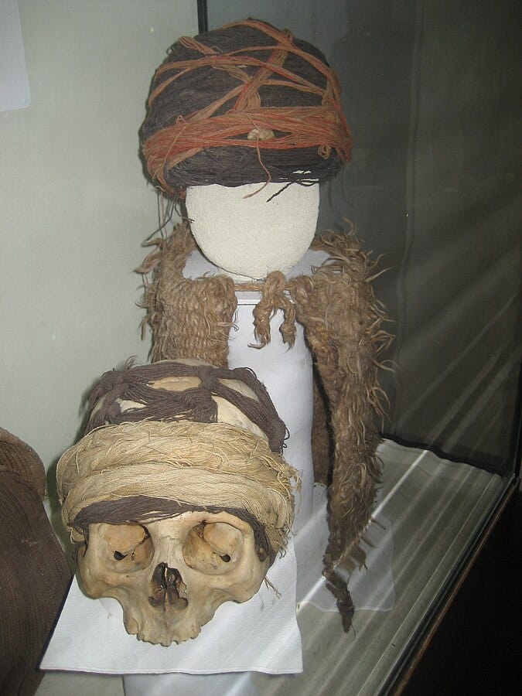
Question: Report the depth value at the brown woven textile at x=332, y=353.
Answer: about 33.9 in

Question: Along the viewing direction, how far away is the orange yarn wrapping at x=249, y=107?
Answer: about 29.5 in

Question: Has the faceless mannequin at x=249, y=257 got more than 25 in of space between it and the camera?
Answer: yes

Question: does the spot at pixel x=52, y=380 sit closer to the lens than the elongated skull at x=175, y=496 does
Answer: no

